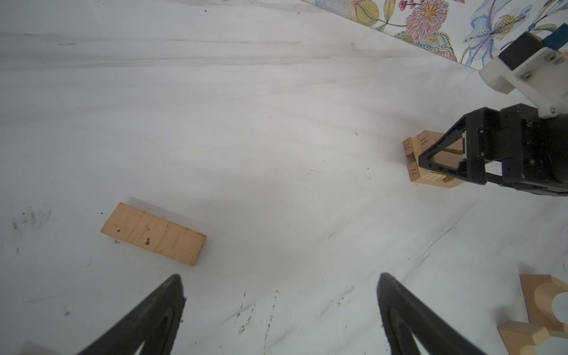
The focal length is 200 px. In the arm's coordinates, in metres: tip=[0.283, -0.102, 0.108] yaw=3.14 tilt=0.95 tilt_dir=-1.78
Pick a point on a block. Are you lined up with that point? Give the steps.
Block: pixel (133, 226)
Where the gripper would land, going straight down: (249, 282)
Gap right in the picture ≈ -0.099 m
Gap up in the picture ≈ 0.040 m
Picture right, in the arm's axes = (cos(yaw), sin(yaw)) = (cos(3.14), sin(3.14)) = (-1.000, 0.002)
Picture up, in the arm's axes = (-sin(yaw), cos(yaw)) = (-0.002, -1.000)
Move = gap right × picture right + gap up × picture up = -0.099 × (-1.000, 0.002) + 0.040 × (-0.002, -1.000) = (0.099, -0.040) m
New position = tip + move = (0.283, -0.102) + (0.099, -0.040) = (0.382, -0.142) m
Length of the move = √(0.099² + (-0.040)²) = 0.107 m
Lined up (within 0.02 m)? 0.107 ≥ 0.02, so no
